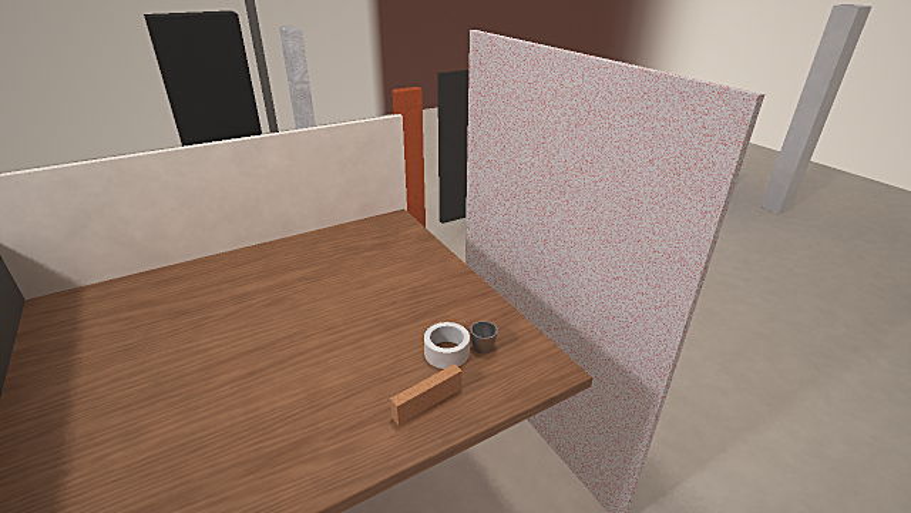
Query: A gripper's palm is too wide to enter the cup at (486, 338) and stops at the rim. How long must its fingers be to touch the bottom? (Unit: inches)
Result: 1.7
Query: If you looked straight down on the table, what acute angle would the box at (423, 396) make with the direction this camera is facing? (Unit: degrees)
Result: 52
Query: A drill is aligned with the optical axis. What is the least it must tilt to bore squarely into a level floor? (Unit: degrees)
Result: 58
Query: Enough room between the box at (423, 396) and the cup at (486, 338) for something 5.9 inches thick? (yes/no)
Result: no
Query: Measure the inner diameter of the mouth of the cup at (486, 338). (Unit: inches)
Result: 2.2
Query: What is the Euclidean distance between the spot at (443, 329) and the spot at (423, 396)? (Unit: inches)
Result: 8.2
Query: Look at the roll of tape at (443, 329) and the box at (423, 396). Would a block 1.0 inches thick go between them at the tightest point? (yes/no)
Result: yes
